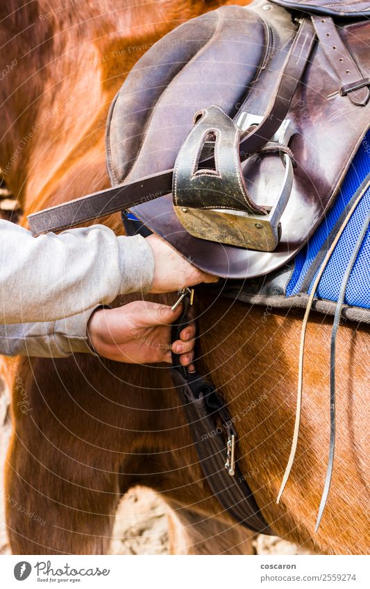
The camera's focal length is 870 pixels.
> Could you work out the distance between the black girth at (214, 440) and the leather strap at (165, 179)?
Options: 0.65 meters | 1.12 meters | 0.37 meters | 0.21 meters
0.37 meters
> In this image, which is closer: the leather strap at (165, 179) or the black girth?
Options: the leather strap | the black girth
the leather strap
> Need the metal buckle at (230, 454)'s length.
Options: 0.51 meters | 0.12 meters | 0.25 meters | 0.06 meters
0.06 meters
> Report the point-to-point distance between the metal buckle at (230, 454) and the blue mesh saddle pad at (313, 255).
Options: 0.86 meters | 0.61 meters | 0.31 meters | 0.44 meters
0.31 meters
